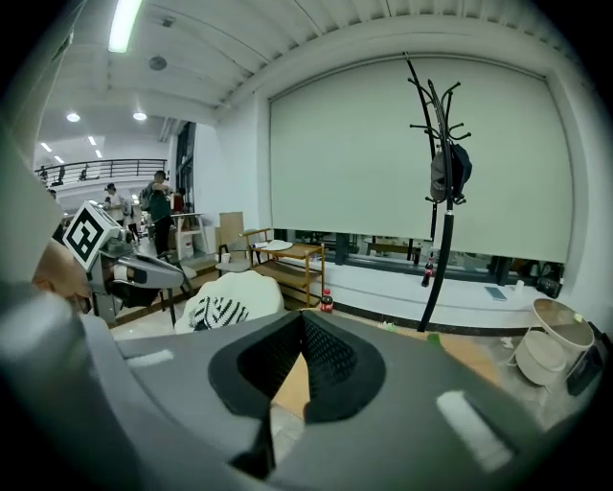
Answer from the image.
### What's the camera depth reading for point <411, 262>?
1.35 meters

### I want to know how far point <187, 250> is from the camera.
2.11 meters

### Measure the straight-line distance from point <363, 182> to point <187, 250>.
2.79 meters

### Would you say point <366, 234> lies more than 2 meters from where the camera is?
no

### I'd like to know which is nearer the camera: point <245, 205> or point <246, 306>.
point <246, 306>

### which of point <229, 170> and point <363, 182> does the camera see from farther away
point <229, 170>

